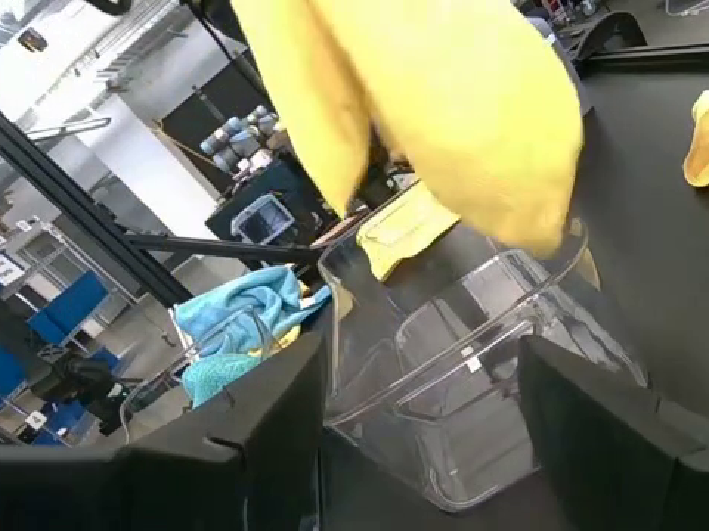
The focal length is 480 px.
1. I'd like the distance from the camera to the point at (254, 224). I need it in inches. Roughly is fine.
118 in
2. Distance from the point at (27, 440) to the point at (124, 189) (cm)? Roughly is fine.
273 cm
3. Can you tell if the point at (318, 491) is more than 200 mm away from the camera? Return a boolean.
True
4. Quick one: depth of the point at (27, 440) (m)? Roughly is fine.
3.56 m
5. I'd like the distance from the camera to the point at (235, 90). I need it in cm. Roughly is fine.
470 cm
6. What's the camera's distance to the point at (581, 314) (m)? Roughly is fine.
0.22 m
